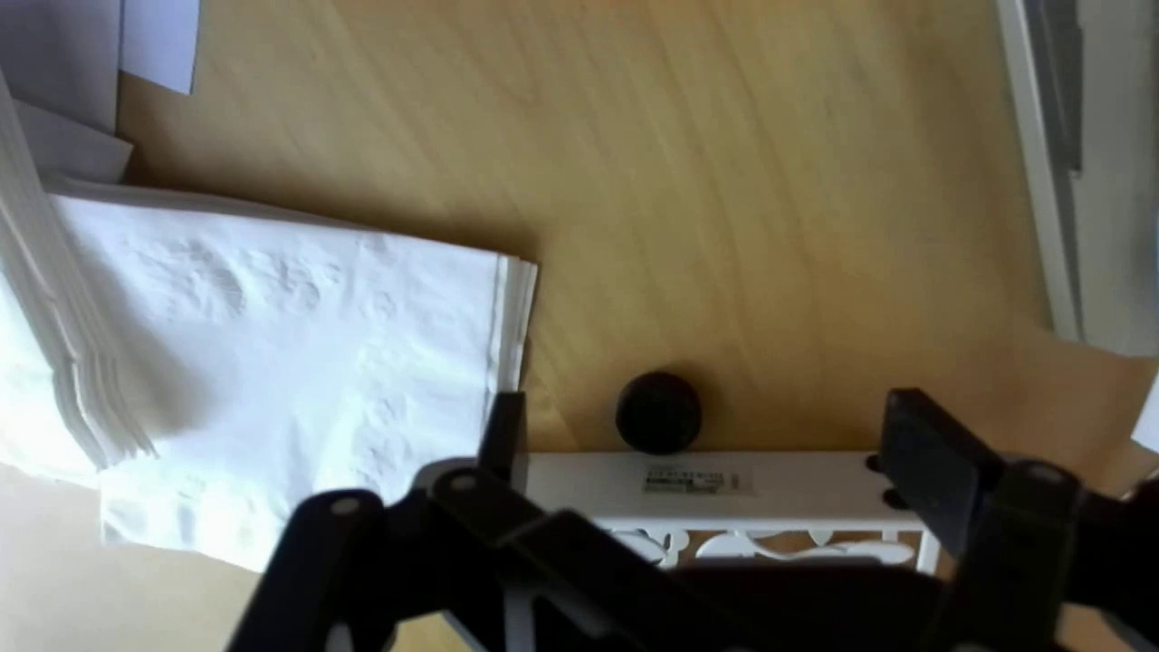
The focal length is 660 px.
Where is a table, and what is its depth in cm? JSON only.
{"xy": [724, 227], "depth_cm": 21.1}
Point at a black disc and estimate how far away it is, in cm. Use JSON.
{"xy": [660, 414], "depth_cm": 23.5}
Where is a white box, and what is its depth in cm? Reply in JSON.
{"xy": [589, 481], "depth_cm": 24.1}
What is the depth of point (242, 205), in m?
0.229
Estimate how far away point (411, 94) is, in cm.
20.8
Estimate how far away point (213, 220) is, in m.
0.222
